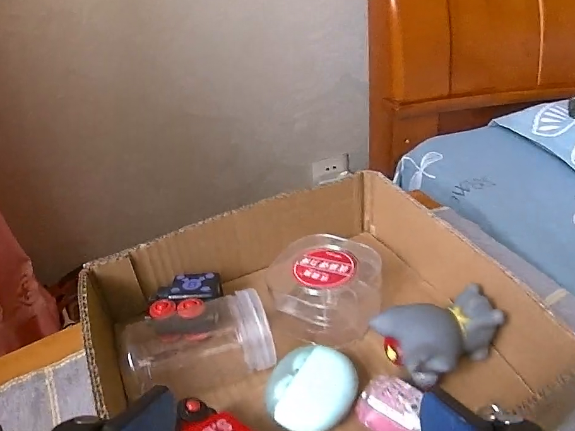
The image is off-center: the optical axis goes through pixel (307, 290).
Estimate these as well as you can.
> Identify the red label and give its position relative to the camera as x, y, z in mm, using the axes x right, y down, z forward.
(19, -3, 319)
